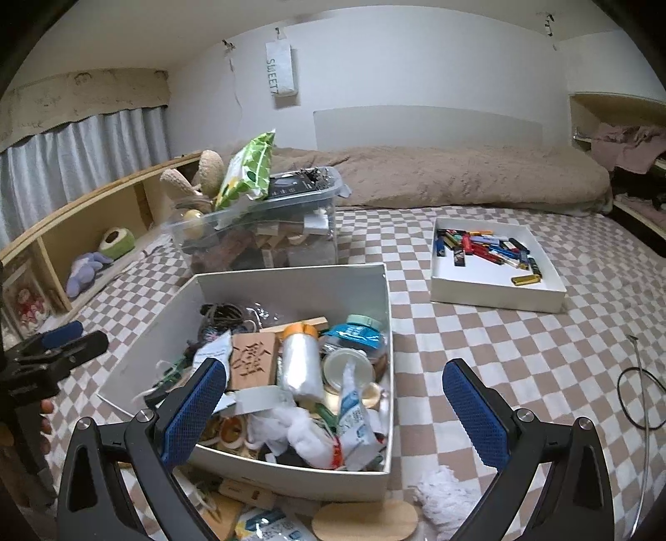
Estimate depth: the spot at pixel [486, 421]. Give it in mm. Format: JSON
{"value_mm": 67}
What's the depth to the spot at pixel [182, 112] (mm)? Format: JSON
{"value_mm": 999}
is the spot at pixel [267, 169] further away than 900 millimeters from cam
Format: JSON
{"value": false}
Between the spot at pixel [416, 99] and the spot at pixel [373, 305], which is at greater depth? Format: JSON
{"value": "spot at pixel [416, 99]"}
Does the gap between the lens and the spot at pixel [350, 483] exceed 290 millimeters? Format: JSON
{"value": false}
